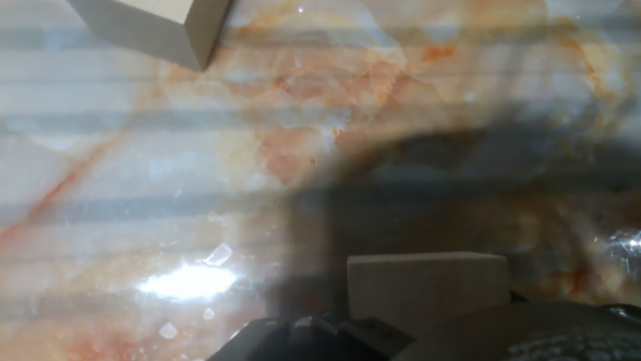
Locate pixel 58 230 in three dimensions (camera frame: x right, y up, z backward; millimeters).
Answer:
(-129, -25, -248)

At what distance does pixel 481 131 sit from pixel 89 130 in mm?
211

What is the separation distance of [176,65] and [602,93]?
0.249 m

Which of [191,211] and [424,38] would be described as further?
[424,38]

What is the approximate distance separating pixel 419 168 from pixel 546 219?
0.080 meters

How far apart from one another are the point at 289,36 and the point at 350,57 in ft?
0.118

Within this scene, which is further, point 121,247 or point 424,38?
point 424,38

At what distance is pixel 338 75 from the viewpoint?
27.6cm

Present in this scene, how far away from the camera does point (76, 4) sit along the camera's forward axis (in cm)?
22.8

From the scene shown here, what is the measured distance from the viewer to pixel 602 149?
0.289 meters

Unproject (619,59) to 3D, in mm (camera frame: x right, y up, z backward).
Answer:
(184, 74, -299)

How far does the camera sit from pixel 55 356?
240 mm

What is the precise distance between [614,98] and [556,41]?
49 mm

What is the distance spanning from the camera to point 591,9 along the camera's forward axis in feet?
0.990

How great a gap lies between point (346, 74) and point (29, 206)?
0.576 feet

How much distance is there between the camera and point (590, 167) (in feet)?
0.940

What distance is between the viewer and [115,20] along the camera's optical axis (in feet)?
0.759

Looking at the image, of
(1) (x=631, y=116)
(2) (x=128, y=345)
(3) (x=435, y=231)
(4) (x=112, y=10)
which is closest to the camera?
(4) (x=112, y=10)

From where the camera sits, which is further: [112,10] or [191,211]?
[191,211]

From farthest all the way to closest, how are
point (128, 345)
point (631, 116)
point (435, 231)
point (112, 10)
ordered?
point (631, 116)
point (435, 231)
point (128, 345)
point (112, 10)

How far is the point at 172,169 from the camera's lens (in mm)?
259

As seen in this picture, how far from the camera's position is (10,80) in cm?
25.5

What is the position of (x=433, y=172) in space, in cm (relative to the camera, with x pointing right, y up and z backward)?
(6.3, 0.4, -27.5)
